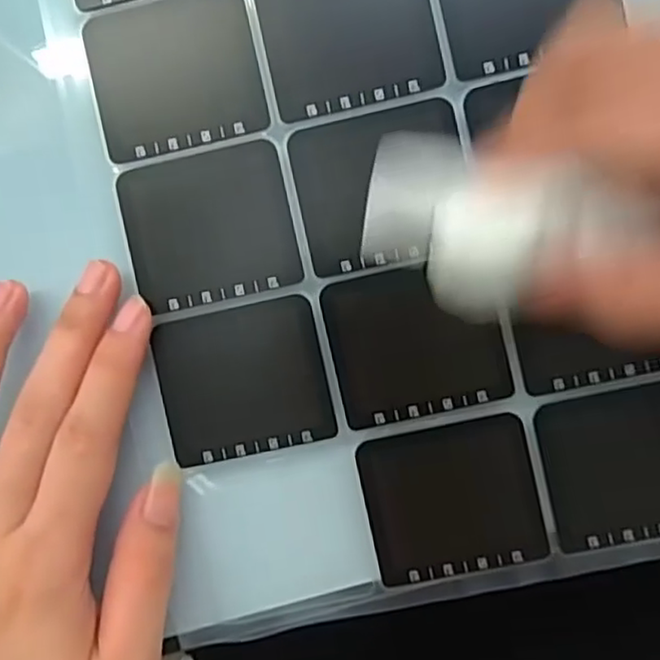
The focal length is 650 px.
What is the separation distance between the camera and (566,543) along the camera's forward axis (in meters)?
0.224

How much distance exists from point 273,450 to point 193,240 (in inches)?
2.99

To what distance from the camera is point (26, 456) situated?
0.636 feet

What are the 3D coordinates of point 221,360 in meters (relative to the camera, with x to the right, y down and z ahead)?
(-0.037, 0.010, 0.219)

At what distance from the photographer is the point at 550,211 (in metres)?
0.181

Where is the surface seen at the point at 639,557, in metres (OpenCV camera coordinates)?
(0.099, 0.073, 0.223)

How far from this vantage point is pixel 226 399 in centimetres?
22.0

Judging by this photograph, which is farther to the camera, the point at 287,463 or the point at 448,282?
the point at 287,463

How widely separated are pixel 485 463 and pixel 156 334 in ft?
0.388

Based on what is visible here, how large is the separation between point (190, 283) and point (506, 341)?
106mm

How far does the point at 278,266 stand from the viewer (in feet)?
0.714

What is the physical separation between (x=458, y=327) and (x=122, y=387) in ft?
0.364

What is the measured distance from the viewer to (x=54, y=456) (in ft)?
0.633

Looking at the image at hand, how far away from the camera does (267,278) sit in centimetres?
21.8

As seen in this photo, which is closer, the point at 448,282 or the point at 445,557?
the point at 448,282

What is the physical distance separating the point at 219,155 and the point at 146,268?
1.79 inches

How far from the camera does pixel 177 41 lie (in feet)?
0.705

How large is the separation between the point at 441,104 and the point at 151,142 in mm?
97

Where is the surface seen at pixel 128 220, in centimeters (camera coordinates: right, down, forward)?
(-6.9, -3.7, 21.5)

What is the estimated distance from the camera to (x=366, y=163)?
0.216 meters
